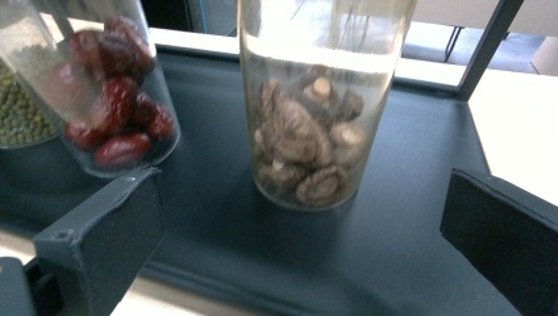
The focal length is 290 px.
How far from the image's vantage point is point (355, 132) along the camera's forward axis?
12.7cm

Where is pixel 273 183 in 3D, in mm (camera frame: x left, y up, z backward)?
(3, -13, -147)

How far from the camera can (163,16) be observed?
1200 mm

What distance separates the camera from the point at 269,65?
0.109m

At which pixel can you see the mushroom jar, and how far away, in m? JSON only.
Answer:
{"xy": [316, 132], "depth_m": 0.121}

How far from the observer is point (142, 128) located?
0.161 m

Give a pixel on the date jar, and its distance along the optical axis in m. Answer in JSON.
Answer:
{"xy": [112, 111], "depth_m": 0.144}

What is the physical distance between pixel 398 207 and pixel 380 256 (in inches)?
1.25

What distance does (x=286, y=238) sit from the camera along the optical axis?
14.0 centimetres

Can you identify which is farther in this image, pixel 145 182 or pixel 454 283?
pixel 454 283

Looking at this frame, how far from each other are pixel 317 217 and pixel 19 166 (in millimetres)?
183

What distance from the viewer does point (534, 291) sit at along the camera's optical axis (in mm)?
65

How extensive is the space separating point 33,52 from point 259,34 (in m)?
0.099

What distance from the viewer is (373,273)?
12.8 cm

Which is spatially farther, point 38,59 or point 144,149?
point 144,149

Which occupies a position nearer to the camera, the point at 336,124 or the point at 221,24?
the point at 336,124

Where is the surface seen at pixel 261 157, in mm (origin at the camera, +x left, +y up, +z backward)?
(9, 0, -144)

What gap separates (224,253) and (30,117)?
15.2cm

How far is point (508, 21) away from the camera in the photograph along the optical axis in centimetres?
18.6
